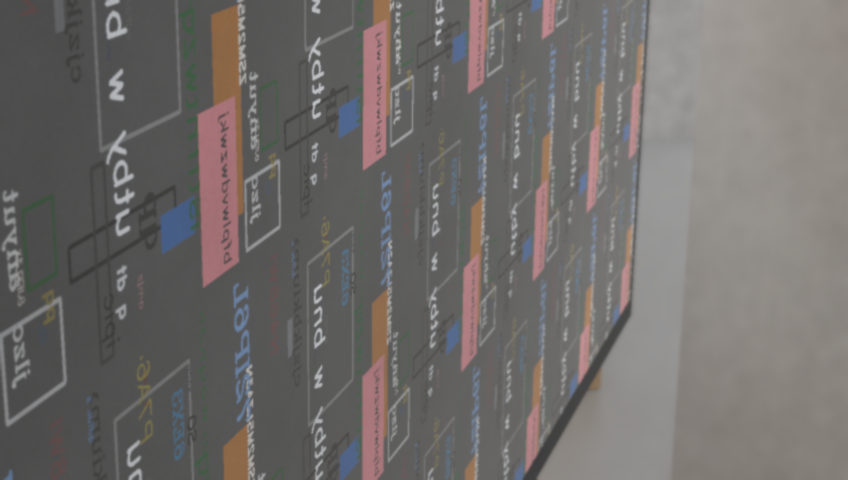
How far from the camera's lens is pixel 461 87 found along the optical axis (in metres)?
0.41

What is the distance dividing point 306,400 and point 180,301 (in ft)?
0.23

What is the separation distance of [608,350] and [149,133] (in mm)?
443

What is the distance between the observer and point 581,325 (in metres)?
0.61

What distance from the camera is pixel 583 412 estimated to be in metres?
2.85

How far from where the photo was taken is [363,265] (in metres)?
0.36

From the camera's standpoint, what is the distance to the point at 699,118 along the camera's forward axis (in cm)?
118.5

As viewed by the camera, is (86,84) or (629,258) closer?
(86,84)

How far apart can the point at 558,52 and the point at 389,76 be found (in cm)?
16.9

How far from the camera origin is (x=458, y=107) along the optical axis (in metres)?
0.41

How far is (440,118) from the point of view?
0.40 metres

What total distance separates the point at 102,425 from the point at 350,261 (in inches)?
4.30

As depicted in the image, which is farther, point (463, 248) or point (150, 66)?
point (463, 248)

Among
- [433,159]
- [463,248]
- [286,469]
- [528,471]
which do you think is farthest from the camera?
[528,471]

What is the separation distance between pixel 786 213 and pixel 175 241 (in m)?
0.83

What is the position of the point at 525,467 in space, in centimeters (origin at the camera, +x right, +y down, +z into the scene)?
(3.5, 7.8, 54.0)

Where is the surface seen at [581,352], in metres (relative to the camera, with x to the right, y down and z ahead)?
(0.061, 0.043, 0.612)

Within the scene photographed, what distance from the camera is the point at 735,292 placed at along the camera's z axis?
3.728ft

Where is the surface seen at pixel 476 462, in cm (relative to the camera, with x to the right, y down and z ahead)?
(1.6, 6.7, 47.5)

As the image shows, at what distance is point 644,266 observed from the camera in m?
3.61

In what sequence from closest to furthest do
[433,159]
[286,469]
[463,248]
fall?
[286,469] < [433,159] < [463,248]
